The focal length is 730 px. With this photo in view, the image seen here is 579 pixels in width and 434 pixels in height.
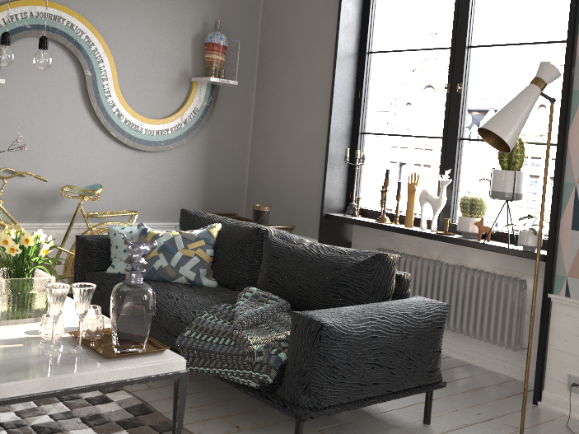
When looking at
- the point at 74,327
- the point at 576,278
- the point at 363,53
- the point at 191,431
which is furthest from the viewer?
the point at 363,53

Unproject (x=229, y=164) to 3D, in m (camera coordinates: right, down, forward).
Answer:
(-0.48, -0.43, 5.85)

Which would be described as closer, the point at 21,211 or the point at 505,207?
the point at 21,211

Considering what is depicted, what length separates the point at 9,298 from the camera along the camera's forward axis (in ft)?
8.87

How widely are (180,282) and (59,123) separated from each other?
5.02 ft

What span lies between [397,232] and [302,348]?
1947 mm

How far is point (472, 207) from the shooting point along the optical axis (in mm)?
4391

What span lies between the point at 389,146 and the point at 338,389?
43586 millimetres

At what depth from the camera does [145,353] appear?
8.26ft

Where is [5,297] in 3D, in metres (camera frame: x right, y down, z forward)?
(-1.04, 0.29, 2.69)

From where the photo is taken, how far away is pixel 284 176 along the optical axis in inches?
221

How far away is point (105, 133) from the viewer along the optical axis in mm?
5119

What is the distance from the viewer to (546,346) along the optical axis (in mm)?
3939

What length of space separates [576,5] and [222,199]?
308 centimetres

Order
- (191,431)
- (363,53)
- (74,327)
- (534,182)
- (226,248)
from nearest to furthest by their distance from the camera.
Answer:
(74,327) → (191,431) → (226,248) → (363,53) → (534,182)

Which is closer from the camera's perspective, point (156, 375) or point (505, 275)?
point (156, 375)

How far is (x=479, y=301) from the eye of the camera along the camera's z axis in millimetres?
4486

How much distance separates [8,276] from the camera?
2.82 metres

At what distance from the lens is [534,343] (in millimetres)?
4330

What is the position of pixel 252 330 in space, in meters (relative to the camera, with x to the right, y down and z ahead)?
(-0.16, 0.50, 3.25)

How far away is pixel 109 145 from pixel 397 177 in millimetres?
41023

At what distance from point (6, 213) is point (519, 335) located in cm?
321
